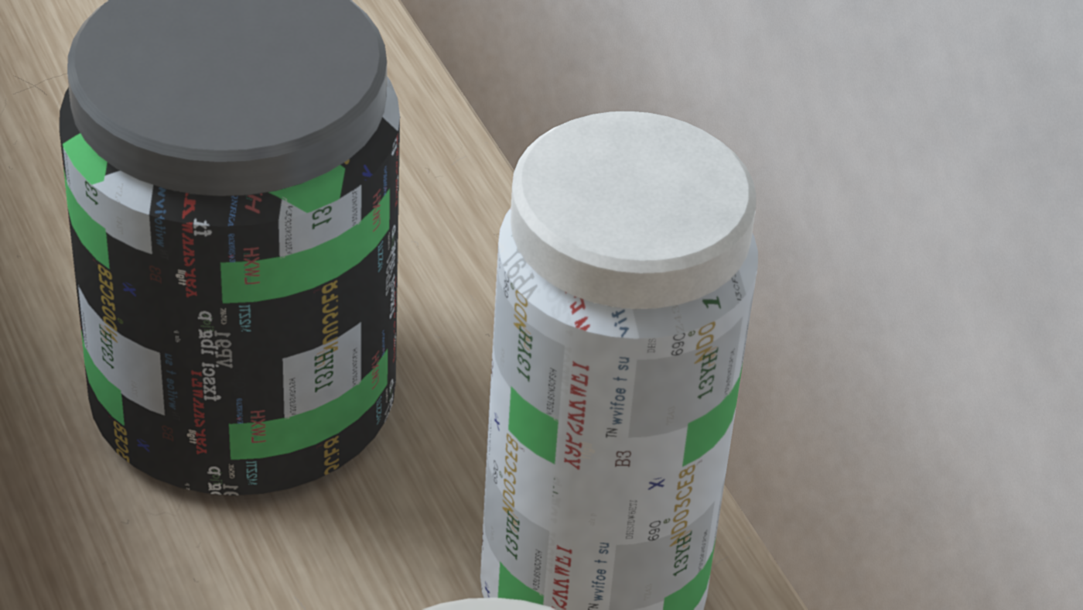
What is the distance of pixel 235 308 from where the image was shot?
2.049ft

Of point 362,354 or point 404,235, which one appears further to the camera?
point 404,235

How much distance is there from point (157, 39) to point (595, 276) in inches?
5.93

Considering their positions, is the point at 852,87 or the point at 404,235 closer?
the point at 404,235

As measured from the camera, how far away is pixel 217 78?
0.615 m

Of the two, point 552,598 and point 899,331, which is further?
point 899,331

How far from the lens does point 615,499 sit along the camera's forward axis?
0.590 metres

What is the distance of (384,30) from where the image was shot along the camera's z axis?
0.840 m

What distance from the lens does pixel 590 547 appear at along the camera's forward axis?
60.3 cm

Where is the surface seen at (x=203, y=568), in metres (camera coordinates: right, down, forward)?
(-0.092, 0.072, 0.662)

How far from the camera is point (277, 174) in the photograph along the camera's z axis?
602 millimetres

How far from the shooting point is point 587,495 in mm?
590

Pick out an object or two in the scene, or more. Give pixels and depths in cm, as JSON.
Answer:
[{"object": "jar", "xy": [234, 235], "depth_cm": 60.7}]

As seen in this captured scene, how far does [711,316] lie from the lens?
0.558 m

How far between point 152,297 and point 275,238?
40mm

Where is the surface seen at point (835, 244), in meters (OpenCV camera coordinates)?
(0.121, -0.025, 0.995)

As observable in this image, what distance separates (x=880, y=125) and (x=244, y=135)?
0.393 m

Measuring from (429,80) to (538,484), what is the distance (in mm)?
258
